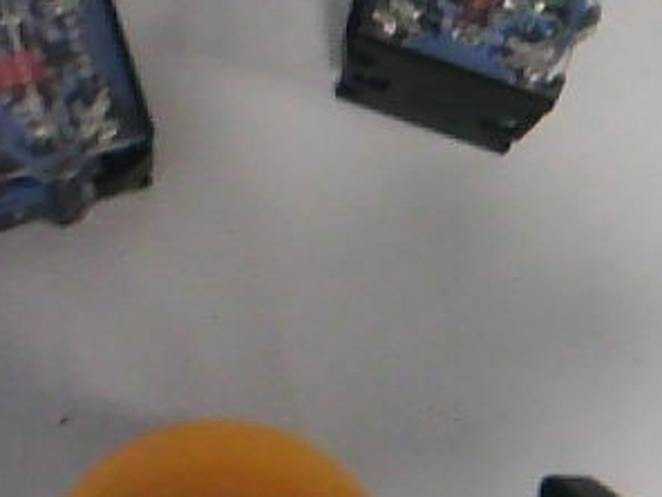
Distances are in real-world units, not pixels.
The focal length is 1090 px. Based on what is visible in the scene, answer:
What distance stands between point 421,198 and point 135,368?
0.193 ft

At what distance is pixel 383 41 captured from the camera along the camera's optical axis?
0.17m

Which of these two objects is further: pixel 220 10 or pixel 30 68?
pixel 220 10

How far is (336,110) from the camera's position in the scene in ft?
0.65

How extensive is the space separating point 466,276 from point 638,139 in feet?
0.13

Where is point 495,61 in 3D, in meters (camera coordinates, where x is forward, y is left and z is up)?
(0.173, -0.025, 0.029)

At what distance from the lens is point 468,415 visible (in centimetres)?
19.0

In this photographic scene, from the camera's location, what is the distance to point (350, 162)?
0.20m

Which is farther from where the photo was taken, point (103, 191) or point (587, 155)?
point (587, 155)

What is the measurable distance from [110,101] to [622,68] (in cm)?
9.6

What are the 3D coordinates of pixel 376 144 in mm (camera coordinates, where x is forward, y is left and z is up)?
(198, -8, 19)

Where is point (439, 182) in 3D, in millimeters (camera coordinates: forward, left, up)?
(198, -19, 12)

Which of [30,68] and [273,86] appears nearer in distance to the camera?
[30,68]

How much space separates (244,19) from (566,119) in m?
0.06

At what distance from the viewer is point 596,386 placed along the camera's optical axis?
193 millimetres

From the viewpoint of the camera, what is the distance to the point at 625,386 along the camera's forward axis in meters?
0.19

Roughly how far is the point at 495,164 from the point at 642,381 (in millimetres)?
46

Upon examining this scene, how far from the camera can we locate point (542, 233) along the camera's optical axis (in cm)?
19.8

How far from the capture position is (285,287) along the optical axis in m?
0.19

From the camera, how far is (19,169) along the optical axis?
0.16 m

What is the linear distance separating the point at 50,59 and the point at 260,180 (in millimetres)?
45
